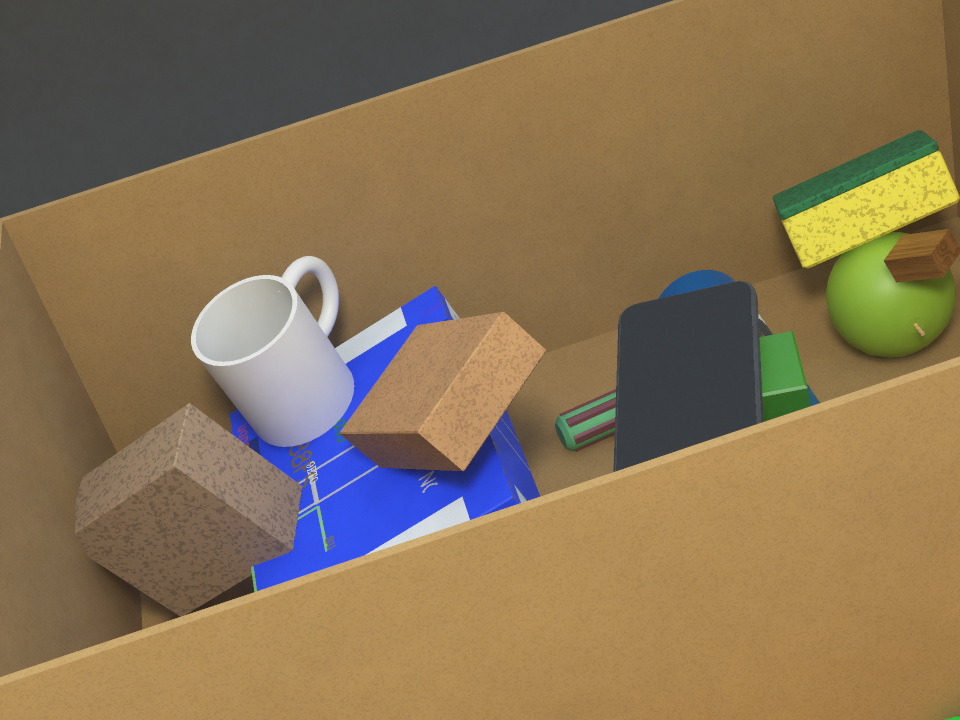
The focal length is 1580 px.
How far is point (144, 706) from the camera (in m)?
0.637
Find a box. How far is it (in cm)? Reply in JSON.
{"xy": [444, 393], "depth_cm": 78.6}
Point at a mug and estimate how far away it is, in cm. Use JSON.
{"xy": [288, 369], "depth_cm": 89.5}
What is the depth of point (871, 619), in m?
0.699
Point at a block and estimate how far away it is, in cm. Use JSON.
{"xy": [922, 255], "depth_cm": 89.8}
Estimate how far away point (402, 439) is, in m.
0.805
